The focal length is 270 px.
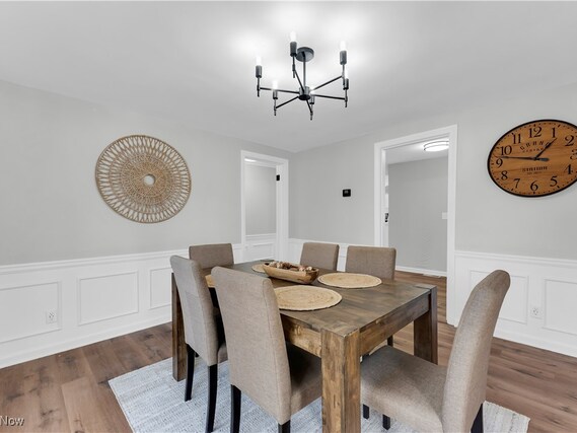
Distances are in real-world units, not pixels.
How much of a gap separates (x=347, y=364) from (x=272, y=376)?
0.33m

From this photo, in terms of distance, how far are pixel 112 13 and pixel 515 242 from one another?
3499 millimetres

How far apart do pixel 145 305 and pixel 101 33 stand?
247cm

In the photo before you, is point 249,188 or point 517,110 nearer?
point 517,110

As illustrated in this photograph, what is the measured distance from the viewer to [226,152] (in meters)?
3.66

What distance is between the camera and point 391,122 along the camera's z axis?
316 centimetres

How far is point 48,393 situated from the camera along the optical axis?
6.16 feet

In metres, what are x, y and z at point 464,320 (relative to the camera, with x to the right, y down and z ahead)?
(0.63, 0.37, 0.97)

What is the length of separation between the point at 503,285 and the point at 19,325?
332 centimetres

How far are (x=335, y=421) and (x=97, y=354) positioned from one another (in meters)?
2.32

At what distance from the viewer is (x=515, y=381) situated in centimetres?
194

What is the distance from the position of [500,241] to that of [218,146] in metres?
3.31

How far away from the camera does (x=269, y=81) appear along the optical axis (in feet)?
7.20

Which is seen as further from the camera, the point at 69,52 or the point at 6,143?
the point at 6,143

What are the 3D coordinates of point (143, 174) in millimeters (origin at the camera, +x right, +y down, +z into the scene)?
(-1530, -440, 2915)

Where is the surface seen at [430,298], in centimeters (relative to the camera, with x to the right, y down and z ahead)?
(86, 50, 165)

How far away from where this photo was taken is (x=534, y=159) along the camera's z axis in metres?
2.39

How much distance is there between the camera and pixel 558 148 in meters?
2.29

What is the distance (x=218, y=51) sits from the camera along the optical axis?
5.89ft

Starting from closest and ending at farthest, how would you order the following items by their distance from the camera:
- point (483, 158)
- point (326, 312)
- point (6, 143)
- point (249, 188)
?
1. point (326, 312)
2. point (6, 143)
3. point (483, 158)
4. point (249, 188)

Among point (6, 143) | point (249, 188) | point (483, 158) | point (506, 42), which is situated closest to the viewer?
point (506, 42)

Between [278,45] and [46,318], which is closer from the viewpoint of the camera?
[278,45]

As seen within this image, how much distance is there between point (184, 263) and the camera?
1572 millimetres
